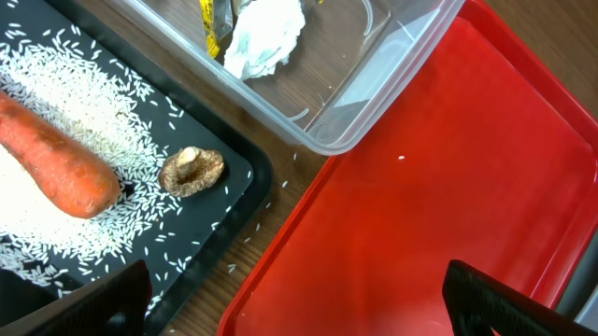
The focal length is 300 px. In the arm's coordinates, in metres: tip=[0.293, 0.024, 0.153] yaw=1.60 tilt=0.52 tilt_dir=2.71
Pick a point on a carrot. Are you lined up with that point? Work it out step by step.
Carrot: pixel (76, 178)
Spot straight below the gripper: (251, 210)
Gap right in the image: about -0.111 m
Gap up in the image: about 0.026 m
Image right, in the arm's axes = (cos(yaw), sin(yaw)) = (cos(1.60), sin(1.60)) = (-0.029, 1.000)
Image up, in the arm's axes = (-sin(yaw), cos(yaw)) = (-1.000, -0.029)
Move = gap right * image right + gap up * image up = -0.111 * (-0.029, 1.000) + 0.026 * (-1.000, -0.029) = (-0.023, -0.112) m
New position = tip + move = (0.293, 0.024) + (-0.023, -0.112) = (0.270, -0.088) m
Length of the move = sqrt((-0.023)^2 + (-0.112)^2) = 0.114 m
Lined up (within 0.02 m)? 0.114 >= 0.02, so no
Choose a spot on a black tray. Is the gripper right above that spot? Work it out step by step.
Black tray: pixel (241, 153)
Spot straight below the gripper: (251, 210)
Gap right in the image: about -0.008 m
Gap up in the image: about 0.046 m
Image right, in the arm's axes = (cos(yaw), sin(yaw)) = (cos(1.60), sin(1.60)) = (-0.029, 1.000)
Image up, in the arm's axes = (-sin(yaw), cos(yaw)) = (-1.000, -0.029)
Move = gap right * image right + gap up * image up = -0.008 * (-0.029, 1.000) + 0.046 * (-1.000, -0.029) = (-0.046, -0.009) m
New position = tip + move = (0.293, 0.024) + (-0.046, -0.009) = (0.247, 0.015) m
Length of the move = sqrt((-0.046)^2 + (-0.009)^2) = 0.047 m
Lined up (within 0.02 m)? 0.047 >= 0.02, so no
